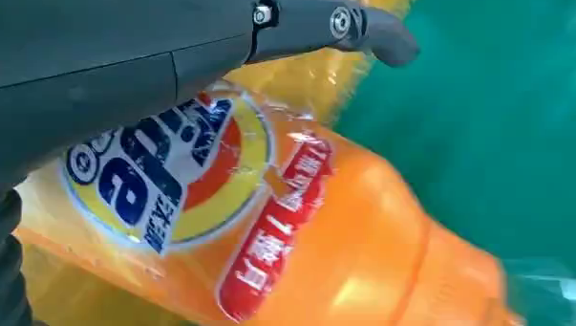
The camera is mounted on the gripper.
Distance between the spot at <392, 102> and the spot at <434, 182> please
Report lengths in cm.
approx. 4.5 centimetres
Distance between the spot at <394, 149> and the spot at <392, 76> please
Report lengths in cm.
approx. 4.3 centimetres
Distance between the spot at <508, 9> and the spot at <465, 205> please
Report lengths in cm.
approx. 13.0 centimetres
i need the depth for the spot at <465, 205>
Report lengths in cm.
approx. 17.7 centimetres
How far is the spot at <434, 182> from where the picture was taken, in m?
approx. 0.182 metres
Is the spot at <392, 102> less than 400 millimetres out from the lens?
yes
